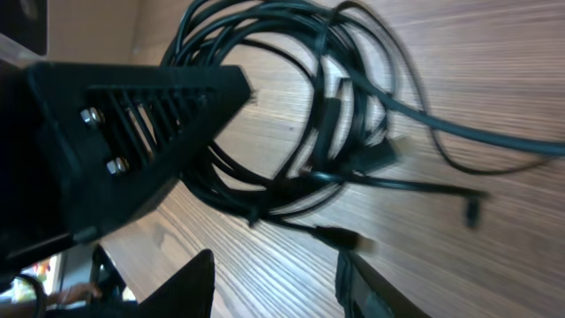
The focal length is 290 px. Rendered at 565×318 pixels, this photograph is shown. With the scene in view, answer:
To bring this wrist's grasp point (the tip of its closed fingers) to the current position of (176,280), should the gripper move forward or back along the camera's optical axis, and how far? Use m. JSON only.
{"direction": "back", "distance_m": 0.025}

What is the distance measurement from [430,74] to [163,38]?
52.5 cm

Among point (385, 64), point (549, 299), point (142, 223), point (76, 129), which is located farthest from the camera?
point (142, 223)

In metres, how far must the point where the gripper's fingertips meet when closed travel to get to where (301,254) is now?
0.216

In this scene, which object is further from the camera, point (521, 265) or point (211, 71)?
point (521, 265)

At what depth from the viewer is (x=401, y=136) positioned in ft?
0.782

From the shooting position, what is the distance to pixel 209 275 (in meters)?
0.087

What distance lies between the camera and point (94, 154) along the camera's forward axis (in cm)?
9.9

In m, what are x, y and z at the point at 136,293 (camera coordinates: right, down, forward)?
(-0.289, 0.273, 0.573)

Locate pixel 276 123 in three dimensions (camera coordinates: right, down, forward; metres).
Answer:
(-0.003, -0.041, 0.339)

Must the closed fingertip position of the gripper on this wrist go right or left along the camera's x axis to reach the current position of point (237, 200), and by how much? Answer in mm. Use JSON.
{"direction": "left", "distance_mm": 18}

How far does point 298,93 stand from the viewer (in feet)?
1.048

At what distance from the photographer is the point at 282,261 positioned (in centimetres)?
31.6

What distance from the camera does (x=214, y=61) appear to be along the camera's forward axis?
0.128 m

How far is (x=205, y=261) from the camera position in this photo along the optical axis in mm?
82

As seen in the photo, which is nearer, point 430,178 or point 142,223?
point 430,178

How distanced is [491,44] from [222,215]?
1.126 feet

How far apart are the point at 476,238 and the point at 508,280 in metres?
0.029

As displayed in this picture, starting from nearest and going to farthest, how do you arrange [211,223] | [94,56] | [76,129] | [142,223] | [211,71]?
[76,129], [211,71], [211,223], [142,223], [94,56]

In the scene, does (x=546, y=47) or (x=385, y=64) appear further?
(x=385, y=64)

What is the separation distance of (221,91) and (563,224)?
211 millimetres

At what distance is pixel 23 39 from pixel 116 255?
65.8cm

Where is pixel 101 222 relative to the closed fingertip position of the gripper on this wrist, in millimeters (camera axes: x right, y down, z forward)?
(-60, -13, 2)

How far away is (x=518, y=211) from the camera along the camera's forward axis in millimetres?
184

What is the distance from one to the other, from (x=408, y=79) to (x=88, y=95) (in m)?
0.227

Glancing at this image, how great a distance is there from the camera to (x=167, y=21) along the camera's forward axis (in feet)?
1.870

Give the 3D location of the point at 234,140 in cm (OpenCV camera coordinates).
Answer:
(-6.1, -2.4, 39.1)
